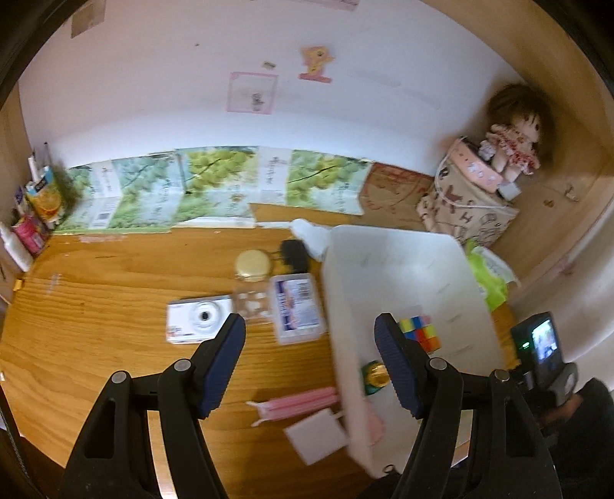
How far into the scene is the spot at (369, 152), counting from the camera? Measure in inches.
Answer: 16.0
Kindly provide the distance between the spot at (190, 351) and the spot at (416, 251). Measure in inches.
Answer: 15.1
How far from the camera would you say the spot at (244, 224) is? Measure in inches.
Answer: 15.7
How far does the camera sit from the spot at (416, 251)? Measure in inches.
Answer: 15.0
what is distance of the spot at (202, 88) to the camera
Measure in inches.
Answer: 10.5
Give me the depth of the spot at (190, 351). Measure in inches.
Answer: 10.2
